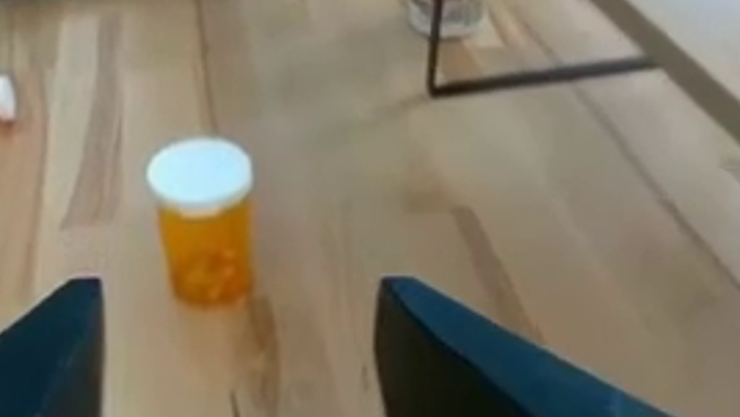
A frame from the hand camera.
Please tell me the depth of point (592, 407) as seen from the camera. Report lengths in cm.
7.7
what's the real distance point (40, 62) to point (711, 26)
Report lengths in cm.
40.6
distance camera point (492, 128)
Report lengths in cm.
51.5
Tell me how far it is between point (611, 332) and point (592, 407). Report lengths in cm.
33.6
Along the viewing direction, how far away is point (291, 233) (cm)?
44.0
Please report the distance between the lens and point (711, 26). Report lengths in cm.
31.2
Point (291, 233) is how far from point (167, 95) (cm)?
14.8
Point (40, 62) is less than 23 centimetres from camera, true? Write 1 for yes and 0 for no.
0
